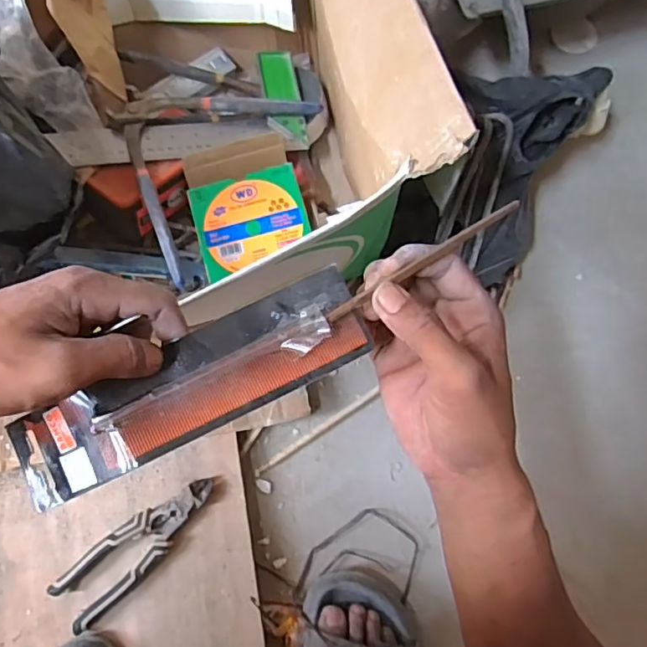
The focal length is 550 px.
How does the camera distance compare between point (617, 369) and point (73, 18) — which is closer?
point (73, 18)

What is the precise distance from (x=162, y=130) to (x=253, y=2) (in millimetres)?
164

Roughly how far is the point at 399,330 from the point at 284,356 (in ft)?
0.20

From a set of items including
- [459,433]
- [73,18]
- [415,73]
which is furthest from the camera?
[73,18]

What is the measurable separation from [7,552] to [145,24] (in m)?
0.60

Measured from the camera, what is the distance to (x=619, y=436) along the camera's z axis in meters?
0.65

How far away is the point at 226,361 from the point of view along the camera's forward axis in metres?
0.29

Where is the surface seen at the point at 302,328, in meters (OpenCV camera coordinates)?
(-0.014, 0.002, 0.288)

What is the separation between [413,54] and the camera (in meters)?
0.44

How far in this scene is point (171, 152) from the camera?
1.821 ft

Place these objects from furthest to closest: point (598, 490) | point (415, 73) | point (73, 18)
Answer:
point (598, 490) > point (73, 18) > point (415, 73)

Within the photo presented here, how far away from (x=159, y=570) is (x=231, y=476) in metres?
0.12

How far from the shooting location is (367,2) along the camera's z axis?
18.64 inches

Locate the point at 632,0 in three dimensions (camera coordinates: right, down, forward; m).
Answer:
(0.386, -0.415, 0.755)

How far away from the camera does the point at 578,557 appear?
613mm

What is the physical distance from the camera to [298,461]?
0.61m

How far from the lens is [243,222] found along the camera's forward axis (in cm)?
54.7

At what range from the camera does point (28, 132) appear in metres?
0.41

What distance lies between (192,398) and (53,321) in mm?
83

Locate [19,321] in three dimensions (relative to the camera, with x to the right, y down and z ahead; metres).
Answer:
(-0.134, -0.001, 0.227)

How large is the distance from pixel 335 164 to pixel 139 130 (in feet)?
0.73

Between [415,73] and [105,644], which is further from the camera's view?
[105,644]
